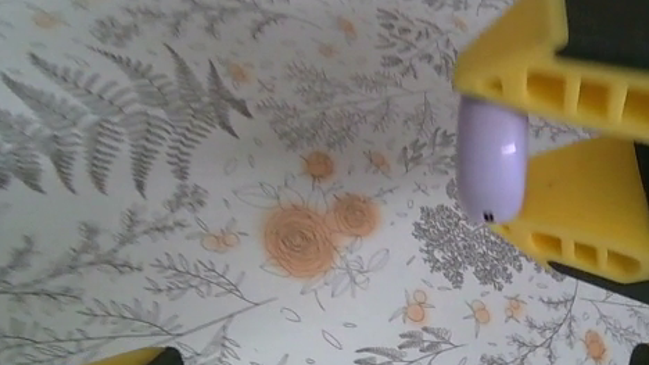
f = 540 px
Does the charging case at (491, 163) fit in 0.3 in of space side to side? no
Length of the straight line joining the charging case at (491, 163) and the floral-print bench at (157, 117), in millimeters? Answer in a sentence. The vector from the charging case at (491, 163) to the floral-print bench at (157, 117) has a length of 222 mm.
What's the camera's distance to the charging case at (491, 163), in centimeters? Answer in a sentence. The range from the camera to the charging case at (491, 163) is 14.9 cm.
